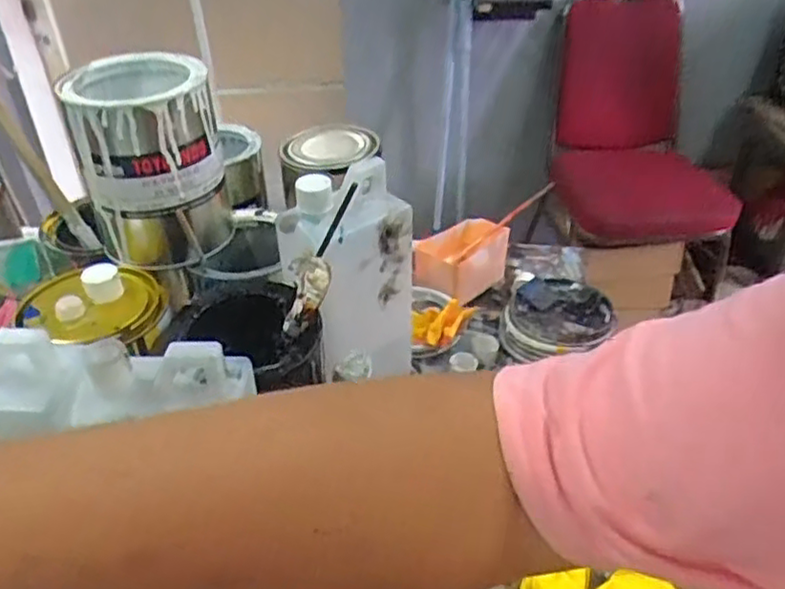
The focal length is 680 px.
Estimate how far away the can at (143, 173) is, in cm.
54.9
